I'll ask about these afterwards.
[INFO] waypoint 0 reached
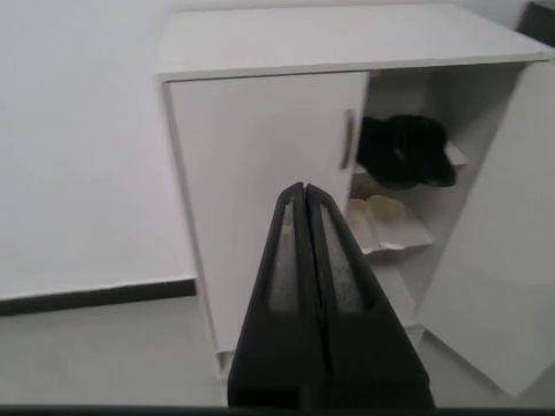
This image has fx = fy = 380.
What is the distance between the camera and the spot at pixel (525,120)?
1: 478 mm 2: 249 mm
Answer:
1
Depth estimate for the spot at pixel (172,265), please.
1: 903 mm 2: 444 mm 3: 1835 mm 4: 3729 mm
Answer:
1
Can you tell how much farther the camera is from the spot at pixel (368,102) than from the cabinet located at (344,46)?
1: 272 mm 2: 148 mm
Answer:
1
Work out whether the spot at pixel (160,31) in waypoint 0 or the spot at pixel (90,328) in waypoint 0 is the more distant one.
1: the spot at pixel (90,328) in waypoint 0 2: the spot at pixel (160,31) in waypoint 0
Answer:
1
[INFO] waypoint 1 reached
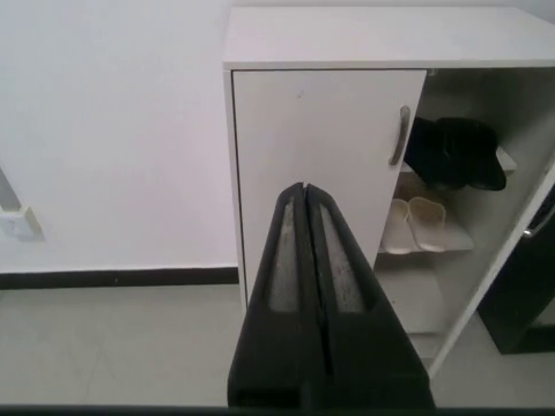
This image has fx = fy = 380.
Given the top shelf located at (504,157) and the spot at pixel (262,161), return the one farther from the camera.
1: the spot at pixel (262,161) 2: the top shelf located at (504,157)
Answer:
2
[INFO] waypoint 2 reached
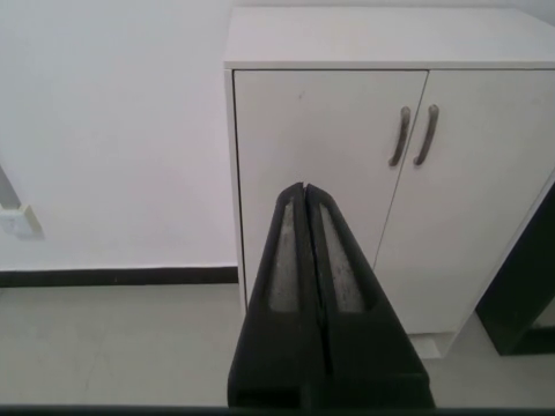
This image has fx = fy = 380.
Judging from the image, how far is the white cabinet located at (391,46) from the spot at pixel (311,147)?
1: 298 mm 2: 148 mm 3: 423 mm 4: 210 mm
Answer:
2
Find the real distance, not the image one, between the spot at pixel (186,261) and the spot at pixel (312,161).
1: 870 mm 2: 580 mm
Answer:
2
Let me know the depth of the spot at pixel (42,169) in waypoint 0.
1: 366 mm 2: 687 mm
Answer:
2
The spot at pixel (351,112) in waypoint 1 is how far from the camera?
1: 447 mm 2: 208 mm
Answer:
1
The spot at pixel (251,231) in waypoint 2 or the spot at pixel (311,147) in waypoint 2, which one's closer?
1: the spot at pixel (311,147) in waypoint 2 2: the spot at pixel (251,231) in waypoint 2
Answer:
1
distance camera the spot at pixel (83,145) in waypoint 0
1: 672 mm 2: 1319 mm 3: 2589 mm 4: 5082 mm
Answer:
1
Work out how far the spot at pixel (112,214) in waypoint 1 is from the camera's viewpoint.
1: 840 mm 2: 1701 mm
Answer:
1
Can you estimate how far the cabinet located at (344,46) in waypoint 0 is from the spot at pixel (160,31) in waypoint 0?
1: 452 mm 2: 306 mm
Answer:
2
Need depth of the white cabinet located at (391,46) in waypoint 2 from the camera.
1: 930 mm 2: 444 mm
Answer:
2
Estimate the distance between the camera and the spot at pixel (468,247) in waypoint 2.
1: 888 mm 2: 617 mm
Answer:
2
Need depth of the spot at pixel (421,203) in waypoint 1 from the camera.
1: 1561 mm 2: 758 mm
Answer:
2
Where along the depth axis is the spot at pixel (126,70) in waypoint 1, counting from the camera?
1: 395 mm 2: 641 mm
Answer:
2
